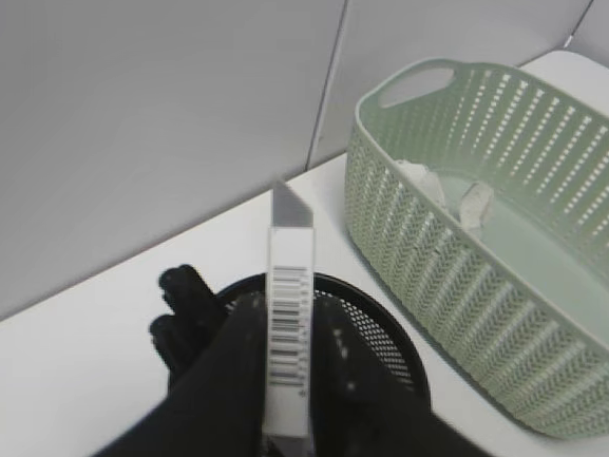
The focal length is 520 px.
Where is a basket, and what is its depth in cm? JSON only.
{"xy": [516, 303], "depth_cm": 22.0}
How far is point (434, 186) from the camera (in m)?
0.32
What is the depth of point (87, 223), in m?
0.27
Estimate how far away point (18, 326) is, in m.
0.27
